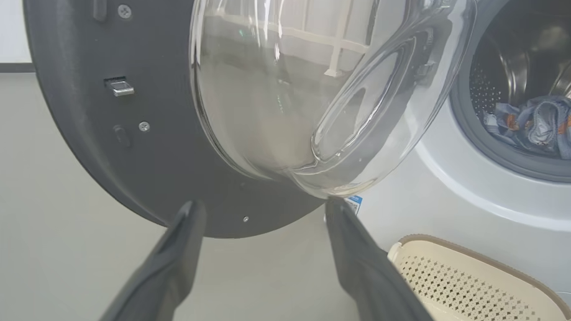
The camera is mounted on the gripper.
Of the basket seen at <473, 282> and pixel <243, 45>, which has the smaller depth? That's pixel <243, 45>.
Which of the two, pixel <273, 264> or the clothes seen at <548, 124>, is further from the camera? Looks like pixel <273, 264>.
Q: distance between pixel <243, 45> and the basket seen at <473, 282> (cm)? I'd say 59.8 centimeters.
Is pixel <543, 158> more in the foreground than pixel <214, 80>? no
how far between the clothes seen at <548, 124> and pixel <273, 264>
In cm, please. approx 53.9 centimeters
